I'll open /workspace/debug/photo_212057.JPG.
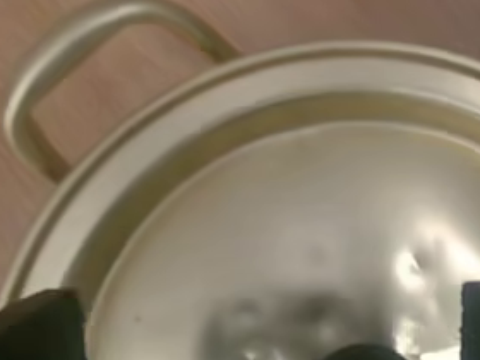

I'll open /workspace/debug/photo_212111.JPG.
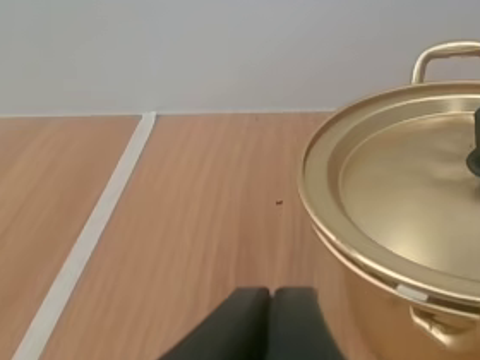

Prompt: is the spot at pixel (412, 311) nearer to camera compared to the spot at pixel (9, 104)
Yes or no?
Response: Yes.

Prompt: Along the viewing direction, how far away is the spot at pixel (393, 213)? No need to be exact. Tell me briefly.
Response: 26 cm.

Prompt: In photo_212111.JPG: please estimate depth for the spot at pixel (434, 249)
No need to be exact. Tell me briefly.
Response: About 24 cm from the camera.

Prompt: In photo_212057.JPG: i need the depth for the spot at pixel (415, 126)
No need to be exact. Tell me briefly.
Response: It's roughly 16 cm from the lens.

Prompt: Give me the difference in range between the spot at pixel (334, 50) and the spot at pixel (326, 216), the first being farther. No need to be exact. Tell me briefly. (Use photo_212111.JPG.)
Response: Just about 21 cm.

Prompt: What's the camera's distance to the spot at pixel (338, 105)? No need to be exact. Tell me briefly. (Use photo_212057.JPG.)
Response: 16 cm.

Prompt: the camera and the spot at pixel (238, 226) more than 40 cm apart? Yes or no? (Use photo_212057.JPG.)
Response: No.

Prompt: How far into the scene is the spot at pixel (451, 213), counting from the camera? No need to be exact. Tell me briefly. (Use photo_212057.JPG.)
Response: The spot at pixel (451, 213) sits about 15 cm away.

